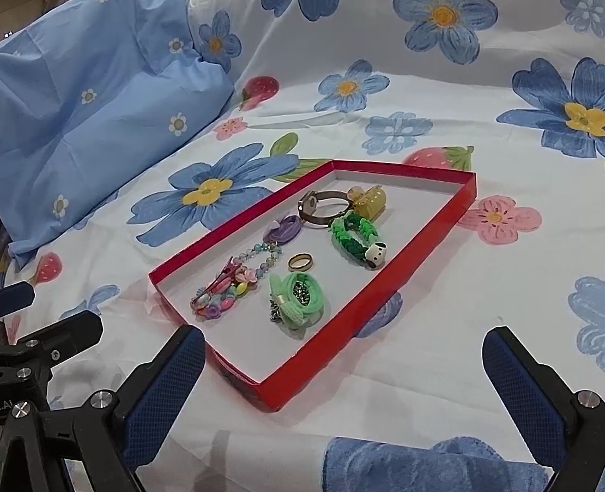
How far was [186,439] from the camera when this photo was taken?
6.34 inches

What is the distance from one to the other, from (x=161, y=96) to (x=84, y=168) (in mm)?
241

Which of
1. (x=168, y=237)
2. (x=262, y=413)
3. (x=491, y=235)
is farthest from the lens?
(x=168, y=237)

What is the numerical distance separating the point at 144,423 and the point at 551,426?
103mm

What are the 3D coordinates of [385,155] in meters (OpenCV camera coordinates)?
(0.118, -0.130, 0.460)

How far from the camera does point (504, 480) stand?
0.091 m

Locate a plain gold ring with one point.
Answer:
(300, 262)

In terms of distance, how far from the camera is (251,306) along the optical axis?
27.7 cm

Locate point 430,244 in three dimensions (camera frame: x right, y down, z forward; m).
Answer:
(0.104, -0.001, 0.260)

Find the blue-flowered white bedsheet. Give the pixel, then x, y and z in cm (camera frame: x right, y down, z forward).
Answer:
(525, 118), at (32.5, -18.8, 39.0)

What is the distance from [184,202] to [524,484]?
51.5 centimetres

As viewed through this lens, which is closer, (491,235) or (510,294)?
(510,294)

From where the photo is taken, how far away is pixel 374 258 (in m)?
0.266

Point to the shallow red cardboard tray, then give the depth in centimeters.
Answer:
(465,189), 28.7 centimeters

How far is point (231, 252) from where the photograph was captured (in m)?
0.359

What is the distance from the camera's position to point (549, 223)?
24.2 cm

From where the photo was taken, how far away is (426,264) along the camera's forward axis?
0.255 metres

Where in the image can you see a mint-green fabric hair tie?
[296,300]

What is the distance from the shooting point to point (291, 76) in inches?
26.00

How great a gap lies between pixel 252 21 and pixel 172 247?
1.863ft

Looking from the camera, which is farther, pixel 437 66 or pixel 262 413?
pixel 437 66

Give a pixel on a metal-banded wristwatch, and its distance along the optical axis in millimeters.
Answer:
(321,205), 390 millimeters
